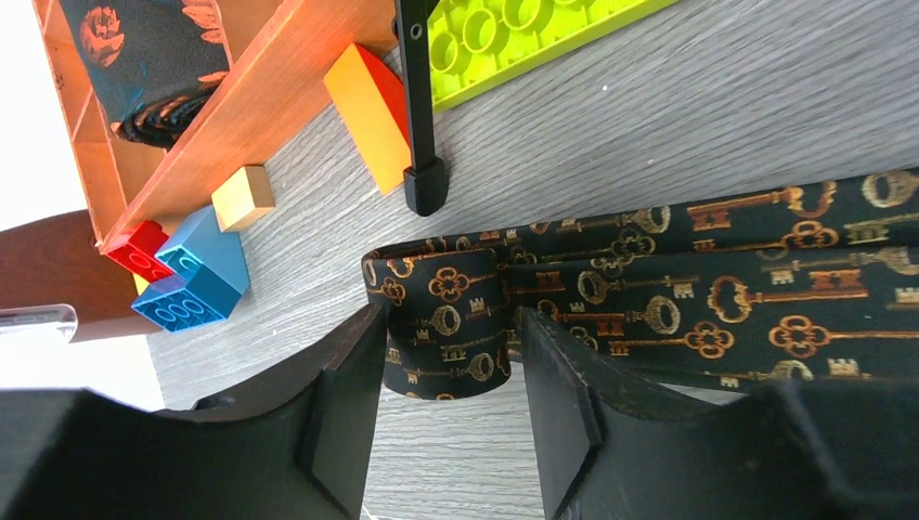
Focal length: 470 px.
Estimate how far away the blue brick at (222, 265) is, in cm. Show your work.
Real size ≈ 5.4 cm
Edges: (179, 227), (247, 288)
Size in pixels = √((247 − 179)² + (288 − 227)²) = 91 px
Depth = focal length × real size / size in pixels = 470 × 5.4 / 91 = 27.9 cm
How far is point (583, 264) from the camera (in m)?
0.142
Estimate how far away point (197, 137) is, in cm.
21.2
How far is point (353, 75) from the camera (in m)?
0.180
